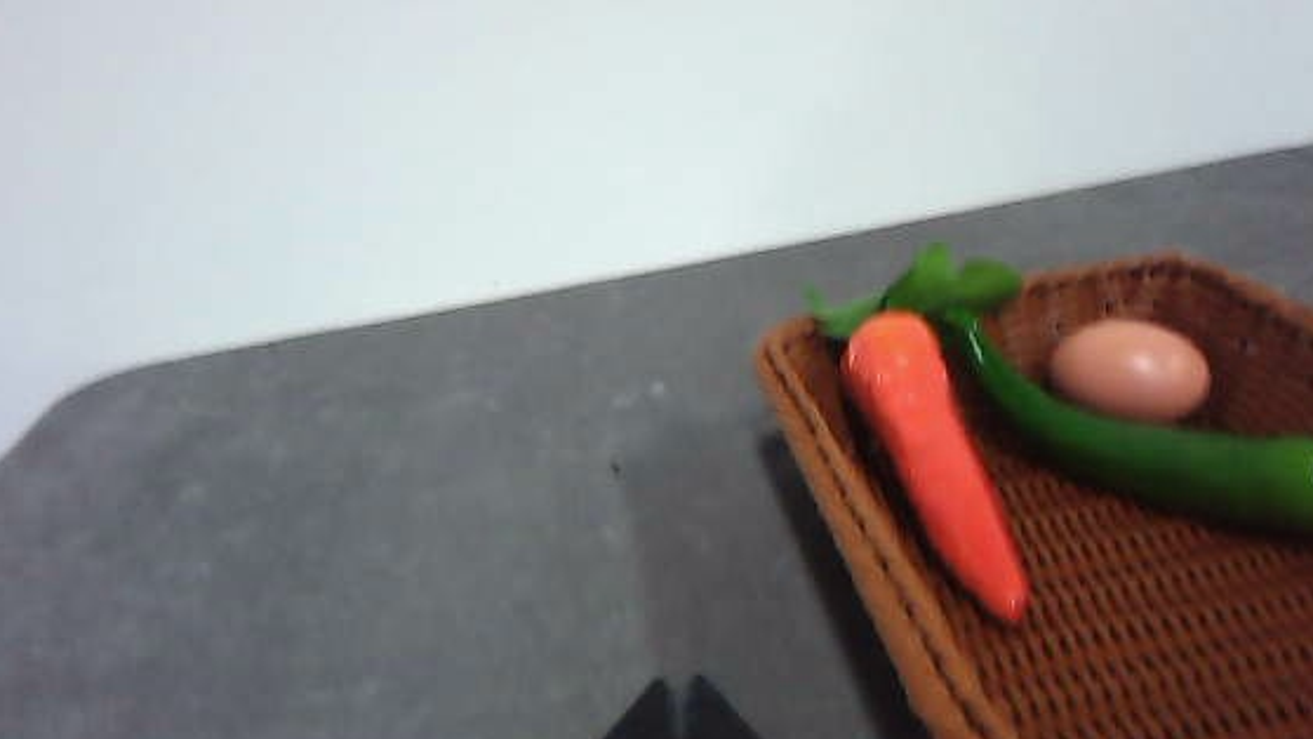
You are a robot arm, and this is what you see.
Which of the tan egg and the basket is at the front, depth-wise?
basket

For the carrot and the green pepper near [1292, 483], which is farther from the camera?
carrot

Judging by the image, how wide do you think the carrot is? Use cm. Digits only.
2.7

